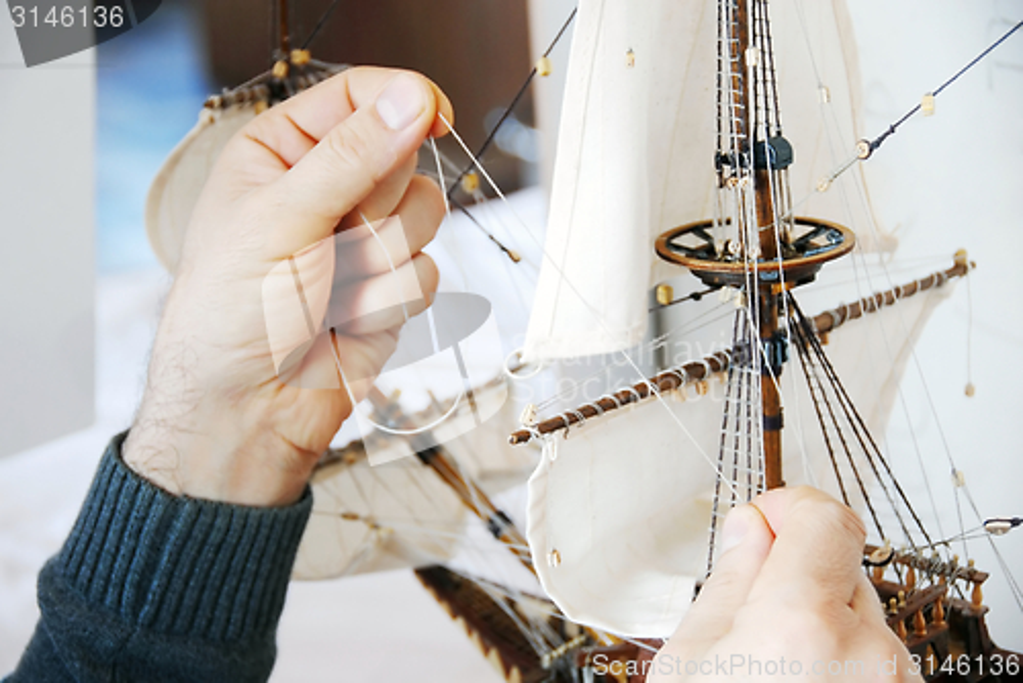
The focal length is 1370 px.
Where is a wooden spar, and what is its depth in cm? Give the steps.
Position in the image: (725, 358)
Opposite edges: (508, 440), (974, 264)
Size in pixels = sqrt((974 - 508)^2 + (440 - 264)^2) = 498 px
Actual size: about 17.4 cm
Distance = focal length * actual size / size in pixels = 1370 * 17.4 / 498 = 47.9 cm
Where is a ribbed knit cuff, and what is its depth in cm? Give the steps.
Position in the image: (181, 557)
Opposite edges: (72, 532), (287, 581)
Size in pixels = sqrt((287 - 72)^2 + (581 - 532)^2) = 221 px
Actual size: about 7.8 cm
Distance = focal length * actual size / size in pixels = 1370 * 7.8 / 221 = 48.4 cm
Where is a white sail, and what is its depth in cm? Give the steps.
Position in the image: (668, 481)
Opposite edges: (541, 579), (950, 289)
Size in pixels = sqrt((950 - 541)^2 + (579 - 289)^2) = 501 px
Actual size: about 17.8 cm
Distance = focal length * actual size / size in pixels = 1370 * 17.8 / 501 = 48.7 cm
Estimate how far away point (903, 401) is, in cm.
47.0
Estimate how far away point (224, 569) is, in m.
0.49
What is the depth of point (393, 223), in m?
0.43
